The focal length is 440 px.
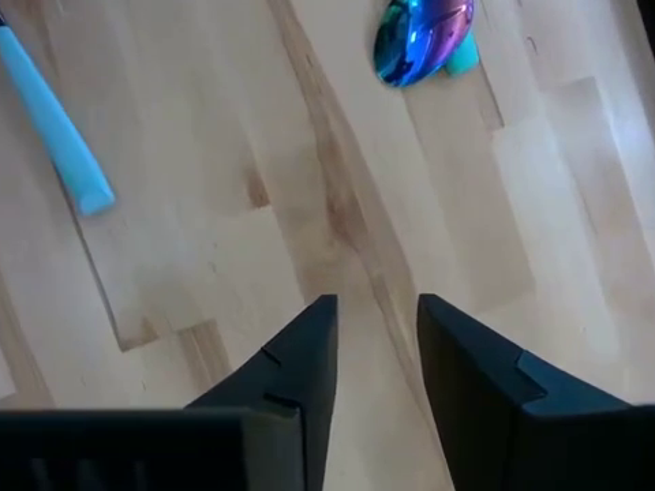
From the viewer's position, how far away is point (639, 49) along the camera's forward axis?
11.04 inches

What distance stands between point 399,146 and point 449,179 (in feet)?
0.112

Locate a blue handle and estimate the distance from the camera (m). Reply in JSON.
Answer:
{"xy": [48, 123], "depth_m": 0.203}

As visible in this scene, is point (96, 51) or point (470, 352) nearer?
point (470, 352)

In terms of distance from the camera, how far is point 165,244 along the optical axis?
0.213 m

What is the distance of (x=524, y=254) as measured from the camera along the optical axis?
0.255m

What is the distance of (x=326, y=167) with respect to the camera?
23.2 cm

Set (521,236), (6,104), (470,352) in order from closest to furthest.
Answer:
1. (470,352)
2. (6,104)
3. (521,236)

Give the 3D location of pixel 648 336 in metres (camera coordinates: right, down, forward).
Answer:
(0.204, 0.058, 0.271)

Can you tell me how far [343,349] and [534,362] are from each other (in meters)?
0.163

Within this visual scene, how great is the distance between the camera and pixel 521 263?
0.834ft

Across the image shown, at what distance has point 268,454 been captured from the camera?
0.037 meters

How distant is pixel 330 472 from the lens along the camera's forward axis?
0.225 metres

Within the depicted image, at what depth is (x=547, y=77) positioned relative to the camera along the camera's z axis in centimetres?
26.4

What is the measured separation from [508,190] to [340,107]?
0.355 feet

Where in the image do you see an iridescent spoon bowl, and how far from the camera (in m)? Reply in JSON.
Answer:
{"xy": [420, 38], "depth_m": 0.234}

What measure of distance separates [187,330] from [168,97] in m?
0.112

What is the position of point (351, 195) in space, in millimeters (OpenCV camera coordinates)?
(13, -26, 234)

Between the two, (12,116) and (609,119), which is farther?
(609,119)
